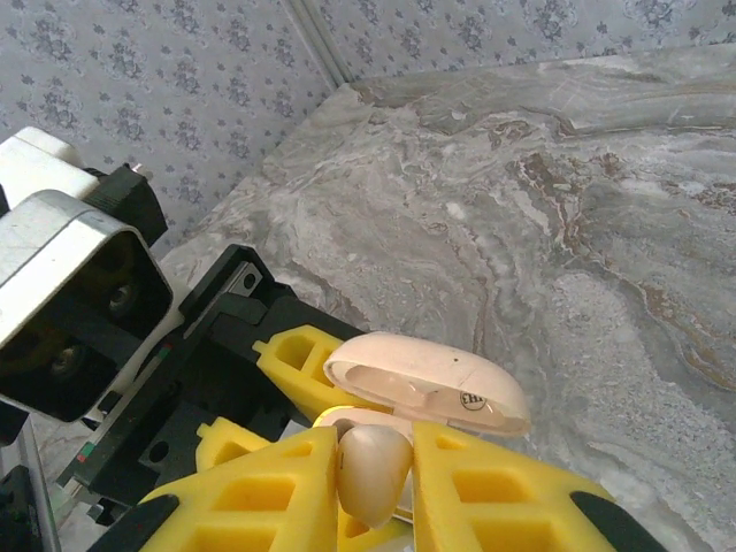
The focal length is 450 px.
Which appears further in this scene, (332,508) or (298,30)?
(298,30)

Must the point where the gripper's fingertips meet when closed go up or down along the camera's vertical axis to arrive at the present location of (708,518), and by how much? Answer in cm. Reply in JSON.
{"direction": "down", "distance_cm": 7.6}

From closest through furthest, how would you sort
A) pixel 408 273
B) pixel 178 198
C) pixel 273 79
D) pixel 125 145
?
pixel 408 273
pixel 125 145
pixel 178 198
pixel 273 79

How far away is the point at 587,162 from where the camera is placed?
0.39 m

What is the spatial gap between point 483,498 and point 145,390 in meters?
0.11

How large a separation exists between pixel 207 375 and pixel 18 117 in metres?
0.63

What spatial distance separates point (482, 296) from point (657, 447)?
0.502ft

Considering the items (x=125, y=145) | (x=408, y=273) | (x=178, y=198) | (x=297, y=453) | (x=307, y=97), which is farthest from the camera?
(x=307, y=97)

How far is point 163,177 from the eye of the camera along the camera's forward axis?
0.70 meters

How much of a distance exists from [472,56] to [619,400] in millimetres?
534

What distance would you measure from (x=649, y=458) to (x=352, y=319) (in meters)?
0.24

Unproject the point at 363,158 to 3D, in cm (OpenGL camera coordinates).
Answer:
(-0.8, 15.3, -58.8)

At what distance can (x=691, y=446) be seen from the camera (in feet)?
0.74

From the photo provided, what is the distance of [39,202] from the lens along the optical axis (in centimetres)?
9.5

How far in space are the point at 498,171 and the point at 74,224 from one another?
1.325ft

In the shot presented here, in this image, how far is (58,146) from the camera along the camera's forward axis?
4.52 inches

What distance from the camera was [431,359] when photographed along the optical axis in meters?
0.11

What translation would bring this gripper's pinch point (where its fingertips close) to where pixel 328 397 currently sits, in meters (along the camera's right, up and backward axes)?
(-0.013, 0.001, -0.034)

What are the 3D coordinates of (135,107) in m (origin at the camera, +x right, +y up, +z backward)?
(-0.346, 0.247, -0.656)

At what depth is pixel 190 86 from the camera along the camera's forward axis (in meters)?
0.70

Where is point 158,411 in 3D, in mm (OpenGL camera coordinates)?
(-66, -42, -139)

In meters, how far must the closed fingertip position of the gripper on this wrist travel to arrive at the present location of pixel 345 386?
0.03

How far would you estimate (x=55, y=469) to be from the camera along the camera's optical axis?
0.46 m

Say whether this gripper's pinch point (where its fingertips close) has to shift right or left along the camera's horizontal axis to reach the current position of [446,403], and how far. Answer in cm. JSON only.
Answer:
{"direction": "right", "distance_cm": 1.8}

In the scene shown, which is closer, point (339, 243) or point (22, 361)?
point (22, 361)

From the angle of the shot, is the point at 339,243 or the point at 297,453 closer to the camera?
the point at 297,453

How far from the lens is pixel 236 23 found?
71.7 centimetres
